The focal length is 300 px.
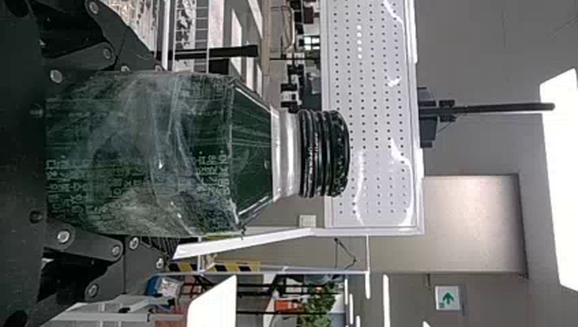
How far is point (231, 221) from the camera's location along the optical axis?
0.10 m

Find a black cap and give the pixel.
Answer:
(327, 154)

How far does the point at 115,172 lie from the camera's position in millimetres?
87

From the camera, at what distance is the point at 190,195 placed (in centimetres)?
8.9

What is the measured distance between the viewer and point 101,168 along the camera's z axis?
87 millimetres

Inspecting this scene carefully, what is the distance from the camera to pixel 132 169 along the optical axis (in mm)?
87

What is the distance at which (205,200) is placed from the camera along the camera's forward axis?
90 millimetres

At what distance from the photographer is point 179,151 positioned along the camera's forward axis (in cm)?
8.7

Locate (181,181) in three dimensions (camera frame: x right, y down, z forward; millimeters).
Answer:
(-33, 6, 87)

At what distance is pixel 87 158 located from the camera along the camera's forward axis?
8.8cm

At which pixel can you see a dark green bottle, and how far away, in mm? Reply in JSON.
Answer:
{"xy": [171, 198], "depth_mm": 89}

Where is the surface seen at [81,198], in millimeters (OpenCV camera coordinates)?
(-64, 11, 89)
